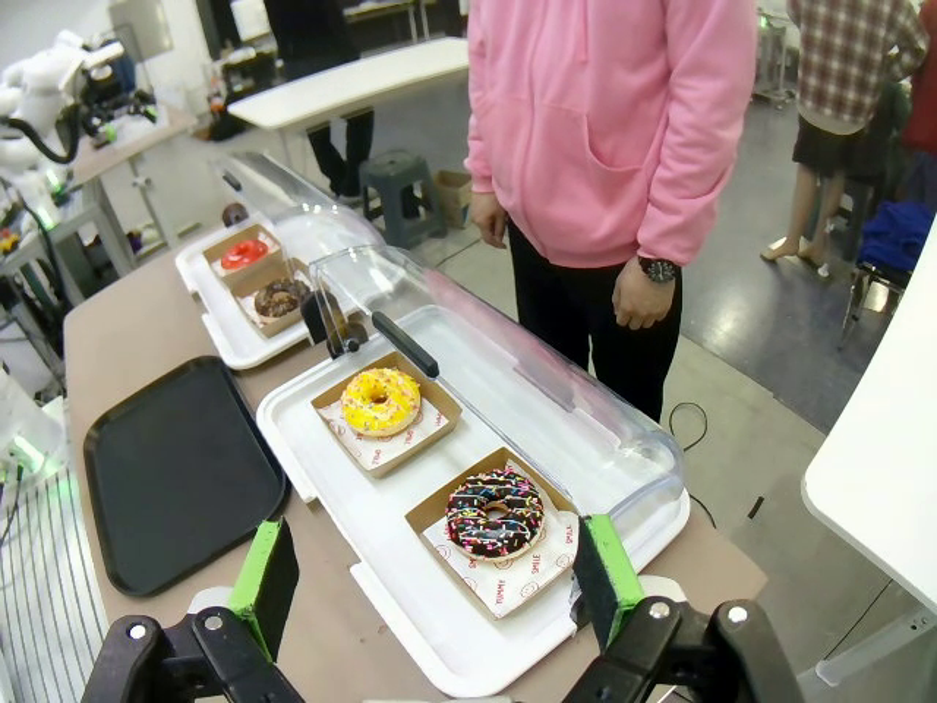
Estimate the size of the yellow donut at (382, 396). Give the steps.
Actual size ≈ 9.1 cm
Edge pixels: (341, 402), (419, 402)
Size in pixels = 419 - 341 = 78 px
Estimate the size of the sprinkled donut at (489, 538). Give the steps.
Actual size ≈ 9.5 cm
Edge pixels: (446, 530), (542, 502)
Size in pixels = √((542 - 446)² + (530 - 502)²) = 100 px
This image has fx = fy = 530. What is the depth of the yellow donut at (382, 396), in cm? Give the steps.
Depth = focal length · actual size / size in pixels = 530 · 9.1 / 78 = 61.8 cm
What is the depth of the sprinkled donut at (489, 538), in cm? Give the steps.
Depth = focal length · actual size / size in pixels = 530 · 9.5 / 100 = 50.4 cm
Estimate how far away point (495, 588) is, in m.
0.458
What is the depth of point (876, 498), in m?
0.429
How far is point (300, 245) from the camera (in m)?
0.645
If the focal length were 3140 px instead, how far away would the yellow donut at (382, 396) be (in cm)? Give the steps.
Depth = focal length · actual size / size in pixels = 3140 · 9.1 / 78 = 366.3 cm
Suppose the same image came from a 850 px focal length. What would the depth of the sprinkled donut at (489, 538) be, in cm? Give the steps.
Depth = focal length · actual size / size in pixels = 850 · 9.5 / 100 = 80.8 cm
